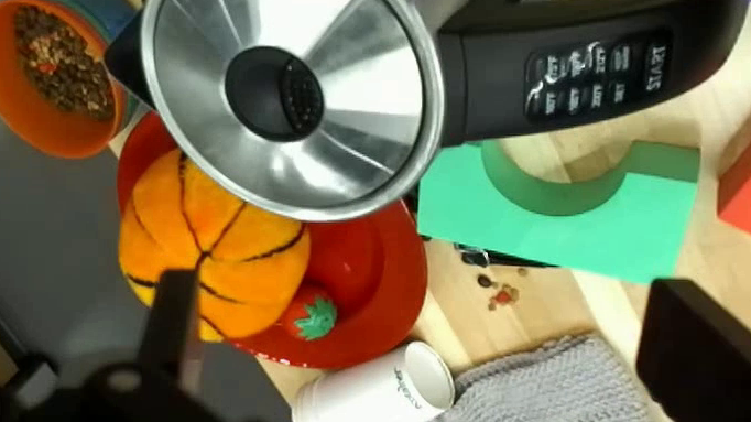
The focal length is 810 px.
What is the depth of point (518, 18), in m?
0.26
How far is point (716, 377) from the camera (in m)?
0.13
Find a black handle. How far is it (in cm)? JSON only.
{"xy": [561, 62], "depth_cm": 25.9}
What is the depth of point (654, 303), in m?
0.15
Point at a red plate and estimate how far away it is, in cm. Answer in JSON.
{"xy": [369, 252], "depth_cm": 59.5}
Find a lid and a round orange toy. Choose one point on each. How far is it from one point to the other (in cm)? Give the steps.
Lid: pixel (291, 62), depth: about 27.2 cm
Round orange toy: pixel (193, 227), depth: about 53.6 cm
Difference in the image plane: about 8.5 cm
Depth difference = 53.6 - 27.2 = 26.4 cm
Distance = sqrt(difference in the image plane^2 + depth difference^2) = sqrt(8.5^2 + 26.4^2) = 27.7 cm
